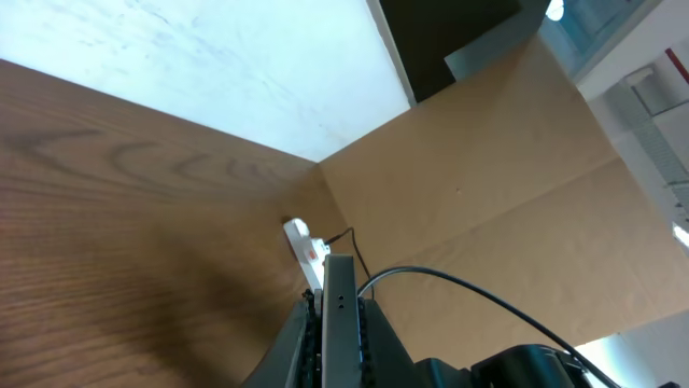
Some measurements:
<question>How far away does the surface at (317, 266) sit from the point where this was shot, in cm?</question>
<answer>74.1 cm</answer>
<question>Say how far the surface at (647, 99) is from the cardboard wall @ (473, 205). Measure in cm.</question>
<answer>254.5 cm</answer>
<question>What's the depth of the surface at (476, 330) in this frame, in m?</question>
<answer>1.022 m</answer>
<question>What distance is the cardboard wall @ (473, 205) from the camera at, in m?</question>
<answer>1.057 m</answer>
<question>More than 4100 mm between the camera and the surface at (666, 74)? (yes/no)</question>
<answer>no</answer>
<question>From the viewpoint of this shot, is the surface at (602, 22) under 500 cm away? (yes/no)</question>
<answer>yes</answer>
